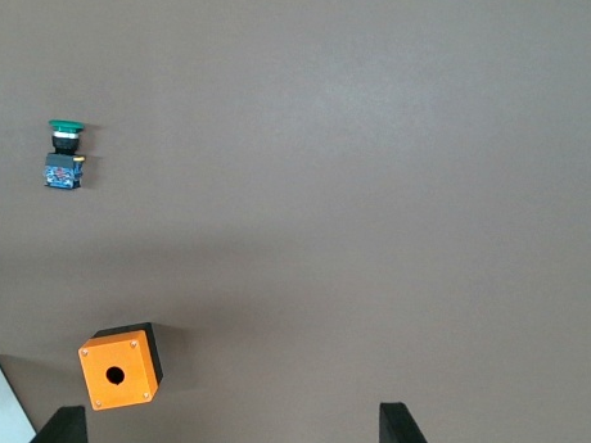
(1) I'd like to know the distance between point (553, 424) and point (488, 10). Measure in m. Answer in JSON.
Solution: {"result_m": 0.52}
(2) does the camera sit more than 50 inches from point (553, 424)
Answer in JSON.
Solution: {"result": false}
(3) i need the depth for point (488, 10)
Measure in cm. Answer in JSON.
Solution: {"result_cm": 59}
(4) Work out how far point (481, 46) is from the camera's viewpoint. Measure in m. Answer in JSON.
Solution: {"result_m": 0.59}
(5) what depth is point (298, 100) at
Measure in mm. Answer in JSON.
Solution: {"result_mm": 590}
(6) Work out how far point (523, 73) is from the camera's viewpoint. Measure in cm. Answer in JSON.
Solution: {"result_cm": 60}
